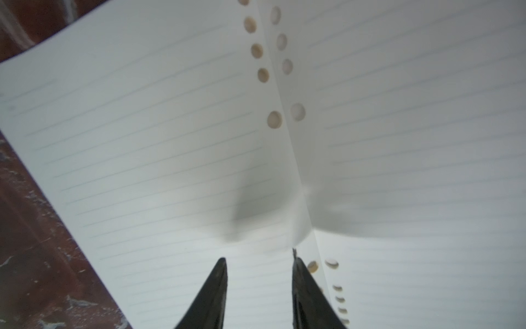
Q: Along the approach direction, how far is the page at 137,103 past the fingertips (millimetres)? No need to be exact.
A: 30 mm
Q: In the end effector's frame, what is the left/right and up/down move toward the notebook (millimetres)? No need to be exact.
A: left 9 mm / up 60 mm
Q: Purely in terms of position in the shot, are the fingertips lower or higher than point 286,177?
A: lower
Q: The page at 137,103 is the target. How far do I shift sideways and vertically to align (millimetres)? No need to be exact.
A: left 60 mm / up 71 mm
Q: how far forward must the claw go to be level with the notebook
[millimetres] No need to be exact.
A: 26 mm
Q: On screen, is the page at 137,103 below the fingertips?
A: no
